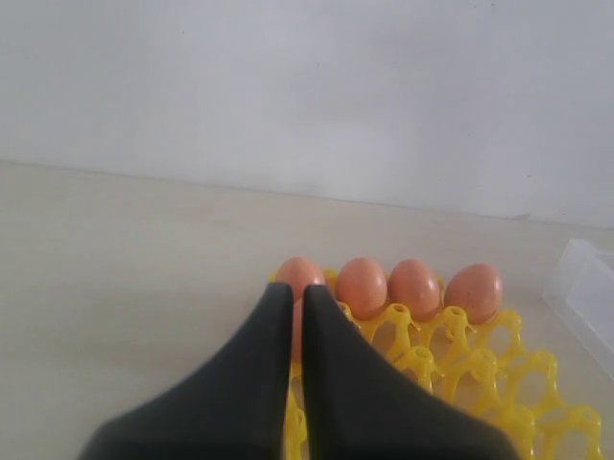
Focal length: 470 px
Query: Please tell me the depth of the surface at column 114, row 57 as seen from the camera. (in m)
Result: The camera is 0.542m from the surface at column 114, row 57.
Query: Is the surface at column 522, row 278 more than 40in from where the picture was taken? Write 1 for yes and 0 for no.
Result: 0
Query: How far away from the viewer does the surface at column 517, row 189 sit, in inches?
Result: That's 25.8in.
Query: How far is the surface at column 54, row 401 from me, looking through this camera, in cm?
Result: It's roughly 31.3cm from the lens.
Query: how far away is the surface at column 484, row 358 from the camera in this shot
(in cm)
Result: Somewhere near 35.3cm.
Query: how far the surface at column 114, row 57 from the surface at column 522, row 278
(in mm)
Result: 526mm
